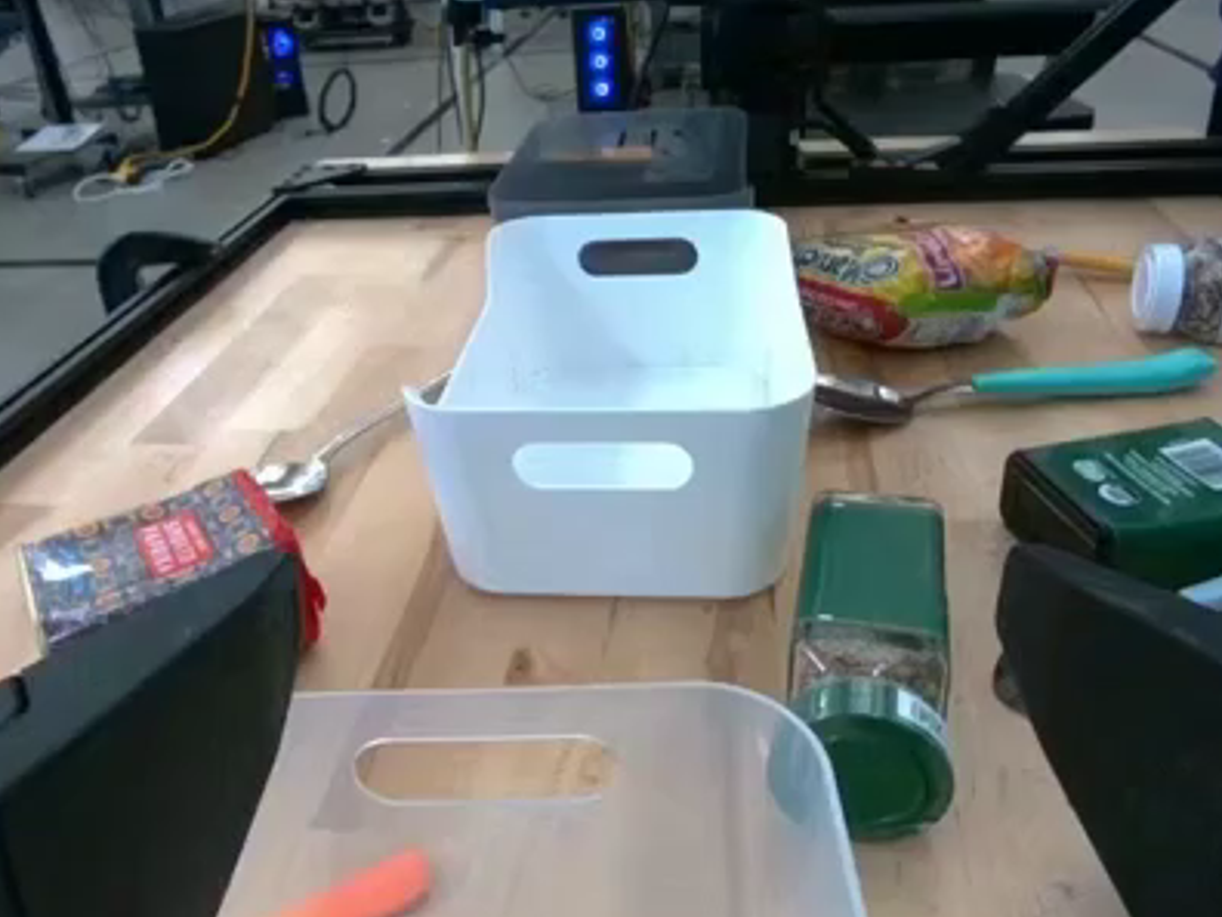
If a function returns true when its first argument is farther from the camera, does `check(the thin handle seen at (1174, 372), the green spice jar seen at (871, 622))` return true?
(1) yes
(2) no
(1) yes

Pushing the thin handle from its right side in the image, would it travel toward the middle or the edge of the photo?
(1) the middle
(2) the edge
(1) the middle

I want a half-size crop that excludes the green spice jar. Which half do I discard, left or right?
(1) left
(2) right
(2) right

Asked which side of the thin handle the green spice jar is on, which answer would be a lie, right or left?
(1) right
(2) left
(1) right

